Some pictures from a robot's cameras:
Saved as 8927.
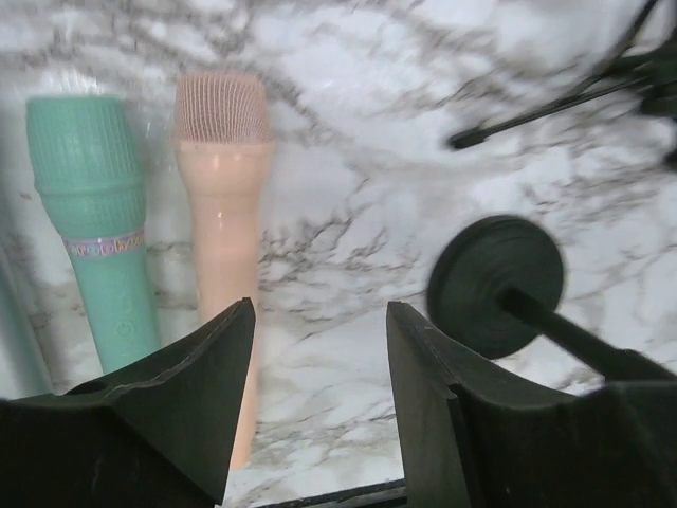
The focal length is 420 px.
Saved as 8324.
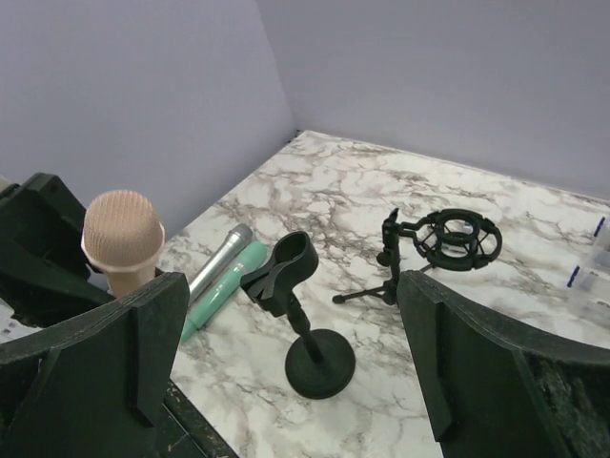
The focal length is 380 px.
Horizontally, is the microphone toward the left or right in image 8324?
left
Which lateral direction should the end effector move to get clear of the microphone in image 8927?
right
